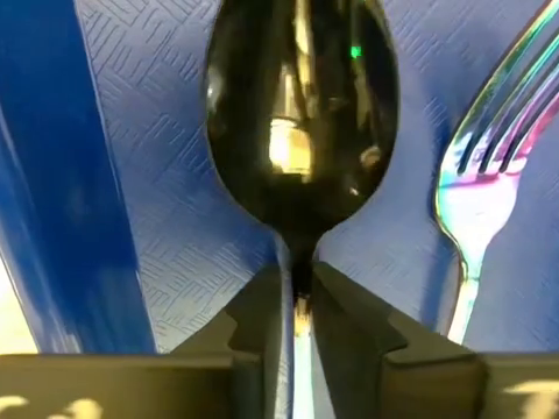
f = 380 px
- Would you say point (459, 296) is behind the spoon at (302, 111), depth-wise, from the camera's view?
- Yes.
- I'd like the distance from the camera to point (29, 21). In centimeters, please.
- Around 7.4 cm.
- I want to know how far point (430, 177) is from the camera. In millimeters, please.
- Around 109 mm.
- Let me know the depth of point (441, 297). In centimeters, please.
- Around 12.6 cm.
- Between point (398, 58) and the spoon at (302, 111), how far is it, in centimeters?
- Around 2.9 cm.
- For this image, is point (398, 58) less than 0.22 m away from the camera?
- Yes.
